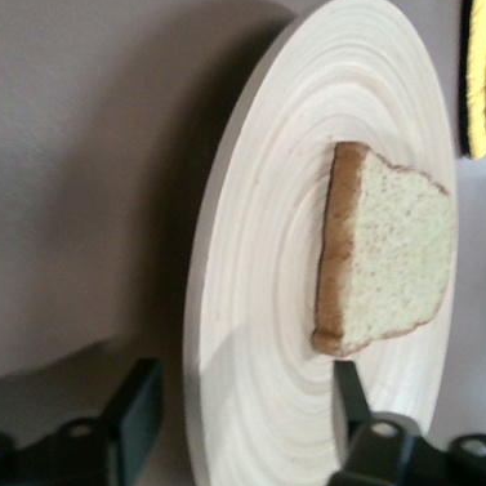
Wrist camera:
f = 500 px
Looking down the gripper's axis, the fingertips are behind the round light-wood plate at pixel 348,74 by one hundred seventeen millimetres.
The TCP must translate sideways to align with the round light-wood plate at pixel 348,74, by forty-nine millimetres to the right.
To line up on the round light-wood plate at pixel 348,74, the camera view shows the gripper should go up.
